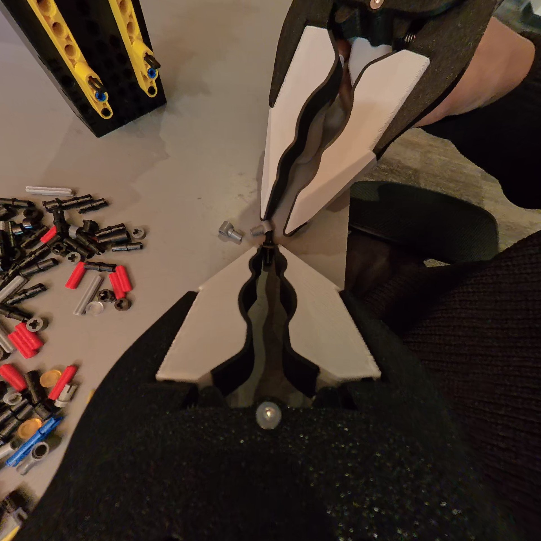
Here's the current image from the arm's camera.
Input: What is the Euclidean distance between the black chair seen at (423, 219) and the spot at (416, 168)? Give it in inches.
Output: 45.5 in
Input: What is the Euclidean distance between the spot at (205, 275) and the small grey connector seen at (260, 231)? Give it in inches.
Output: 1.9 in
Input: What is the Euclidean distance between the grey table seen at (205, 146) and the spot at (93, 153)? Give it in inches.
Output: 2.9 in
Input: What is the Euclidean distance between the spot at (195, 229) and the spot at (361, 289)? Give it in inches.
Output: 8.3 in
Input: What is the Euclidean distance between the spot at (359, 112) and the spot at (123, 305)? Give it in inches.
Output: 6.5 in
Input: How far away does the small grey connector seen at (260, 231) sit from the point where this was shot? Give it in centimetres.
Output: 15.8 cm
